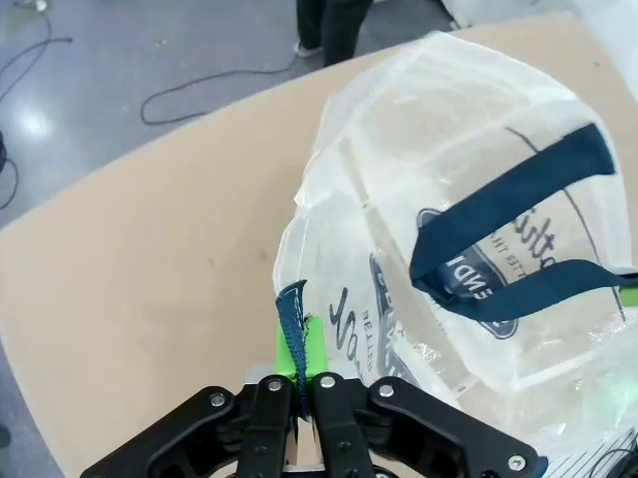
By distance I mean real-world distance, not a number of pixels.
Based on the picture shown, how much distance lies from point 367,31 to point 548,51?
124.3cm

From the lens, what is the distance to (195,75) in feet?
4.693

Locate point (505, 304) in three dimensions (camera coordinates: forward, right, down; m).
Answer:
(0.246, 0.135, 0.047)

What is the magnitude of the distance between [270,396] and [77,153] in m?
1.635

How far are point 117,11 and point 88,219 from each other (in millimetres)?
1740

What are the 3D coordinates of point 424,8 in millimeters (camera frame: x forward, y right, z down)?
(1667, 556, -1219)

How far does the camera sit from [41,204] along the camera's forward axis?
391 millimetres

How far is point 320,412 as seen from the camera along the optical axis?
0.091 metres

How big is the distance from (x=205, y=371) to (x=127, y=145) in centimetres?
127.6

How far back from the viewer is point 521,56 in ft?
1.688

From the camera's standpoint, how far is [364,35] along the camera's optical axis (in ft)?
5.152

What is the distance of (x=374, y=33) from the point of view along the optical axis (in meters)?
1.582

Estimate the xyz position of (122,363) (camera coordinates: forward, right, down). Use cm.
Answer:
(37.1, -22.4, 14.2)

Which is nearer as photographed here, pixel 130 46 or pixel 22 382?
pixel 22 382

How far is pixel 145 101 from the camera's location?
1.389 meters

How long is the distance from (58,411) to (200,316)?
0.764 ft

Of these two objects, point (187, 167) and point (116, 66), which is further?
point (116, 66)

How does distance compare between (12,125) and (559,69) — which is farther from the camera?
(12,125)

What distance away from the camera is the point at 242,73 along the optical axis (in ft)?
4.756

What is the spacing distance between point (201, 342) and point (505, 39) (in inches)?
25.45

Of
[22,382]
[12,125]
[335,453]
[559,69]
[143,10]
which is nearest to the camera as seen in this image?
[335,453]

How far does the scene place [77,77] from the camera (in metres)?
1.384

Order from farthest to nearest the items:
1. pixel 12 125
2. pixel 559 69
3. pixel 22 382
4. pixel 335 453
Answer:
pixel 12 125, pixel 559 69, pixel 22 382, pixel 335 453
